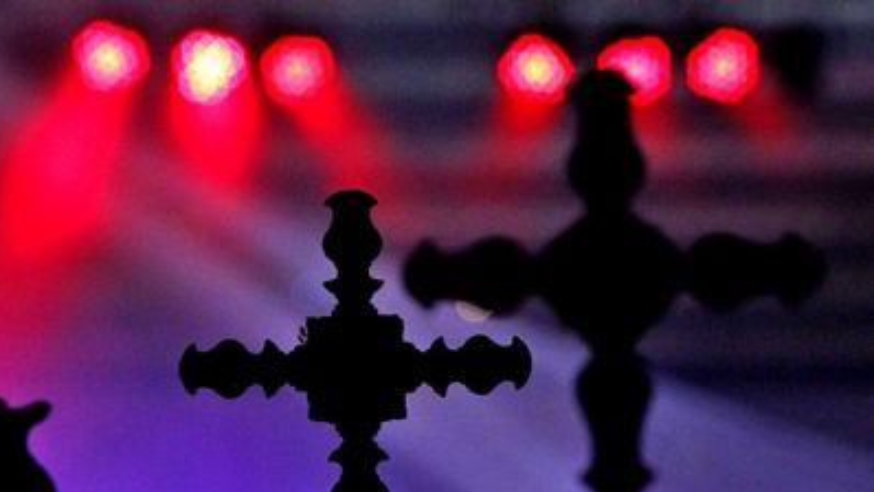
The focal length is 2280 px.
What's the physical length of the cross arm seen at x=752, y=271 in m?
0.10 metres
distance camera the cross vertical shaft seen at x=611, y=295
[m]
1.67 metres
